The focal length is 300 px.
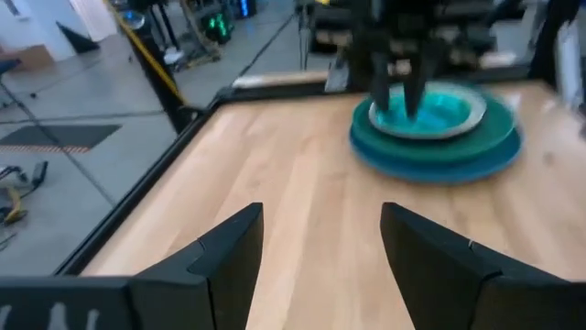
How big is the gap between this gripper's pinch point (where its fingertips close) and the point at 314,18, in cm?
24.2

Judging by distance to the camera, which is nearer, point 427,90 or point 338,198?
point 338,198

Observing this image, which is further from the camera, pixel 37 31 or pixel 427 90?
pixel 37 31

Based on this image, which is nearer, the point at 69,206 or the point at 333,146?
the point at 333,146

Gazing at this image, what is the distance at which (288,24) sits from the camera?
17.369 feet

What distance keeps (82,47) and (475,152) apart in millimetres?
7395

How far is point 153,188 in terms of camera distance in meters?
0.536

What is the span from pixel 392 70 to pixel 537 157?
0.976 ft

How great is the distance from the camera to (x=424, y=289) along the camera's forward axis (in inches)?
3.01

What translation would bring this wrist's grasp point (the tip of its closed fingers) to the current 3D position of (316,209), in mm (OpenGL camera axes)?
(20, -41, -319)

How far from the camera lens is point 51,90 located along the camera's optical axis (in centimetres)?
446.8

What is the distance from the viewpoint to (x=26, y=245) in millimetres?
1807

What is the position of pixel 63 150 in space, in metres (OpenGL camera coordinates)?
(-2.197, 0.161, -2.781)

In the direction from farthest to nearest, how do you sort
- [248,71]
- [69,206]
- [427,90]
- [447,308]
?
[248,71] → [69,206] → [427,90] → [447,308]

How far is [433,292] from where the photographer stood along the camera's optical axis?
73mm

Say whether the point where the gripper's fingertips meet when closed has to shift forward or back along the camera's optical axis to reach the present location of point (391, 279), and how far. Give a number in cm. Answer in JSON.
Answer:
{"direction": "forward", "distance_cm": 21.5}

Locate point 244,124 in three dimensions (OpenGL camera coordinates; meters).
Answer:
(-0.117, 0.099, -0.676)

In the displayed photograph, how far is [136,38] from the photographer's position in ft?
3.901

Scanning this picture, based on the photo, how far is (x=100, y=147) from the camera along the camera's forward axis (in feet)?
8.907

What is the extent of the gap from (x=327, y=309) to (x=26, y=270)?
2.074m

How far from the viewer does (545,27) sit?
0.566 m

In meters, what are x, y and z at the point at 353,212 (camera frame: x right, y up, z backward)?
(0.081, -0.061, -0.411)

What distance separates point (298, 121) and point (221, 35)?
496.3 centimetres

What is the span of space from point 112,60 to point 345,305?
249.92 inches

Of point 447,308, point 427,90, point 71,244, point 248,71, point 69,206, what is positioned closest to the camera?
point 447,308

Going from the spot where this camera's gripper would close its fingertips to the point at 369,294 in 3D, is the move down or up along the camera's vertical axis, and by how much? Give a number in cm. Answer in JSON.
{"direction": "down", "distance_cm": 11.6}

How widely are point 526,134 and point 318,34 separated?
0.407 metres
